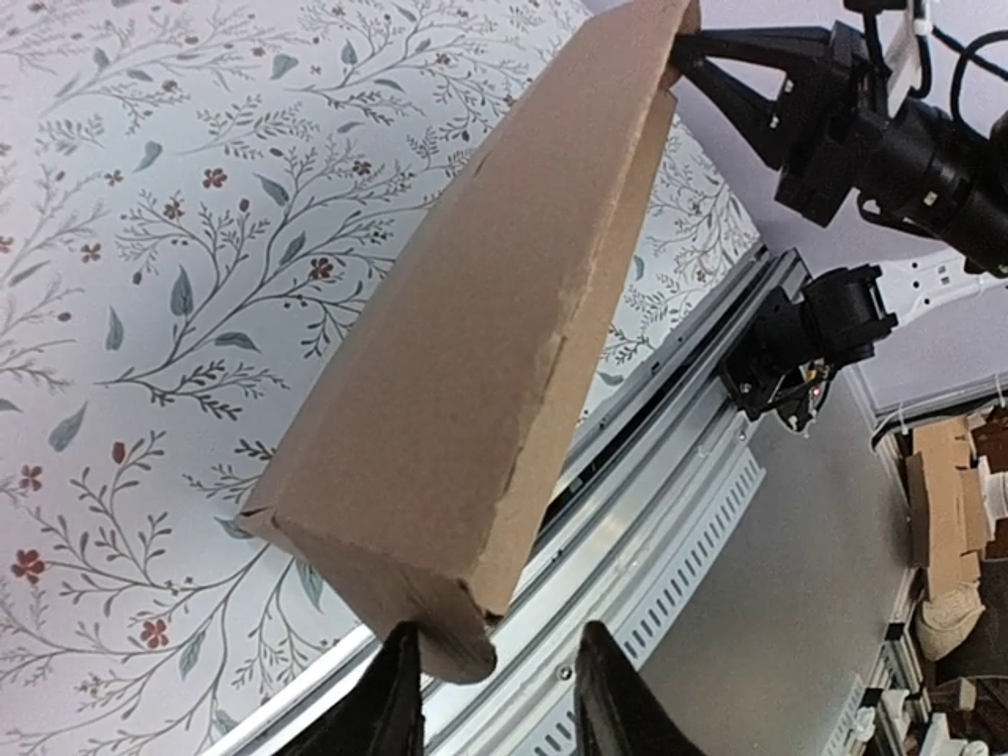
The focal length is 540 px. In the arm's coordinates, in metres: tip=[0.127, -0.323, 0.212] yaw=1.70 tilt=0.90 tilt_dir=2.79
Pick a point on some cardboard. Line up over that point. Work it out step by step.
Cardboard: pixel (407, 481)
Spot straight below the gripper: (307, 577)
Gap right in the picture: about -0.022 m (measured in the arm's xy plane; from this camera angle, the point appears right of the landing spot)
Gap up in the picture: about 0.030 m
Picture right, in the arm's axes = (cos(yaw), sin(yaw)) = (cos(1.70), sin(1.70)) = (-0.129, 0.992)
Picture up, in the arm's axes = (-sin(yaw), cos(yaw)) = (-0.992, -0.129)
Move = gap right * picture right + gap up * picture up = -0.022 * (-0.129, 0.992) + 0.030 * (-0.992, -0.129) = (-0.027, -0.026) m
Goal = tip + move = (0.127, -0.323) + (-0.027, -0.026) = (0.100, -0.349) m
Distance to move = sqrt((-0.027)^2 + (-0.026)^2) = 0.037 m
Lined up already (within 0.02 m)? 0.037 >= 0.02, so no
